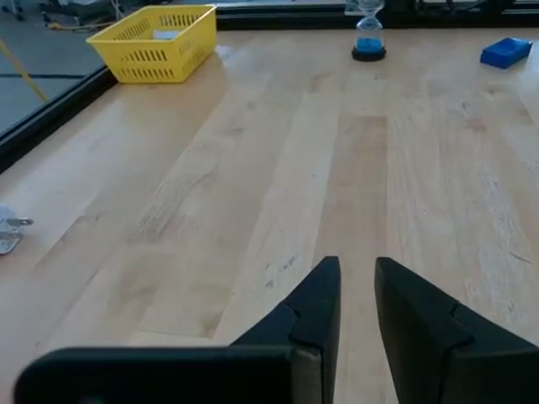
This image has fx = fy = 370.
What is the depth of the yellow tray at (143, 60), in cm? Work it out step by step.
Actual span ≈ 15.7 cm
Edge pixels: (90, 44), (215, 44)
Apparent span = 215 - 90 = 125 px
Depth = focal length · actual span / apparent span = 370 · 15.7 / 125 = 46.5 cm
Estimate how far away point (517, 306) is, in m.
0.202
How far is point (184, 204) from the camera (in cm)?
28.2
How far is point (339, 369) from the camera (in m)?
0.181
